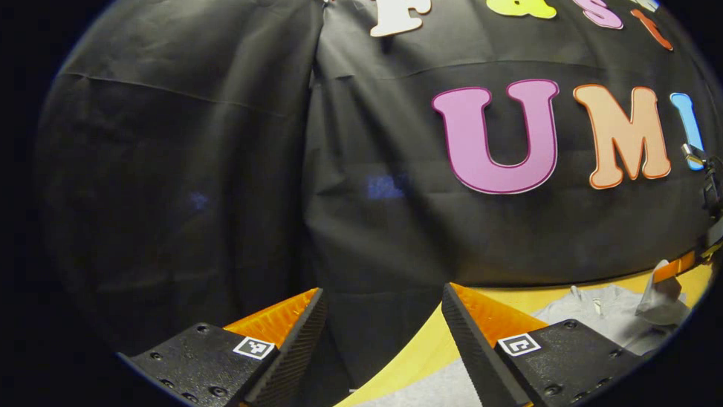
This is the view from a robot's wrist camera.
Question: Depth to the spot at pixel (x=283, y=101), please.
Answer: 52.0cm.

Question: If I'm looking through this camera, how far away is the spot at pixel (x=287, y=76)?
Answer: 52.2cm.

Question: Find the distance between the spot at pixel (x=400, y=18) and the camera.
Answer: 53.4cm.

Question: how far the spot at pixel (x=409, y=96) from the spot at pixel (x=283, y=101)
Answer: 33.3cm.

